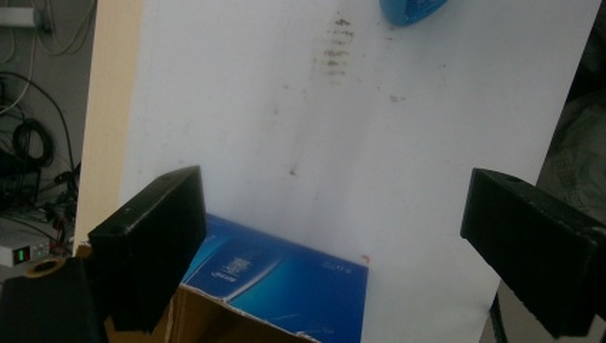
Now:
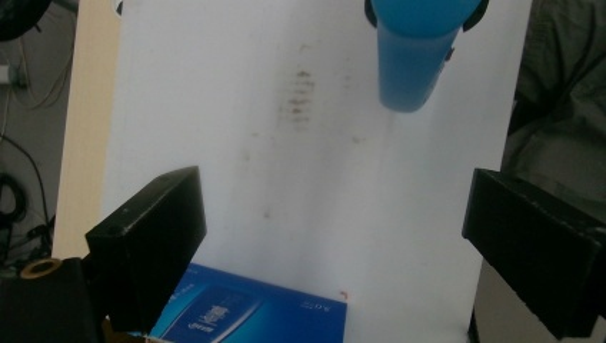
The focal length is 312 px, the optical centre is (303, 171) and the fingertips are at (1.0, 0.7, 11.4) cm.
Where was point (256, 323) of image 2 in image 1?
[277, 278]
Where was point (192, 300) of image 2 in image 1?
[215, 250]
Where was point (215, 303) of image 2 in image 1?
[237, 255]
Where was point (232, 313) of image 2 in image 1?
[254, 266]
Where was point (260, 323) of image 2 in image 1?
[282, 279]
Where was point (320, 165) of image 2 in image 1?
[353, 122]
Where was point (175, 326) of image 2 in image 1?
[198, 273]
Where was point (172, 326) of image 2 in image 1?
[196, 273]
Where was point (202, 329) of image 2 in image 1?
[225, 278]
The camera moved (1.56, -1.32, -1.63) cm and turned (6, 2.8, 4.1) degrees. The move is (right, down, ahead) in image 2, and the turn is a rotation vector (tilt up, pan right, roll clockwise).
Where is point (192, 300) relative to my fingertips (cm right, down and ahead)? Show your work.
Match in image 1: (215, 250)
Lens distortion: small
Without the rotation = (215, 250) rotated by (-6, -2.8, -4.1) degrees = (202, 294)
Disparity in x = 202 - 192 = 10 px
Pixels from centre = 202 - 303 = -101 px
Depth = (focal length · move right - pixels from centre · move ahead) / disparity = (312 · 1.56 - (-101) · (-1.63)) / 10 = (486.72 - 164.63) / 10 = 322.09 / 10 = 32.2 cm
Right of the camera ≈ -11.6 cm
Down from the camera ≈ 13.5 cm
Offset = (right, down, depth) - fingertips = (-11.6, 13.5, 32.2) - (1.0, 0.7, 11.4) = (-12.6, 12.8, 20.8) cm
Is that point where the fingertips would close? no
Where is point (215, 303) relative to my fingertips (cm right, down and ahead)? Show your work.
Match in image 1: (237, 255)
Lens distortion: small
Without the rotation = (237, 255) rotated by (-6, -2.8, -4.1) degrees = (226, 298)
Disparity in x = 226 - 215 = 11 px
Pixels from centre = 226 - 303 = -77 px
Depth = (focal length · move right - pixels from centre · move ahead) / disparity = (312 · 1.56 - (-77) · (-1.63)) / 11 = (486.72 - 125.51) / 11 = 361.21 / 11 = 32.8 cm
Right of the camera ≈ -9.4 cm
Down from the camera ≈ 14.0 cm
Offset = (right, down, depth) - fingertips = (-9.4, 14.0, 32.8) - (1.0, 0.7, 11.4) = (-10.4, 13.3, 21.4) cm
Is that point where the fingertips would close? no
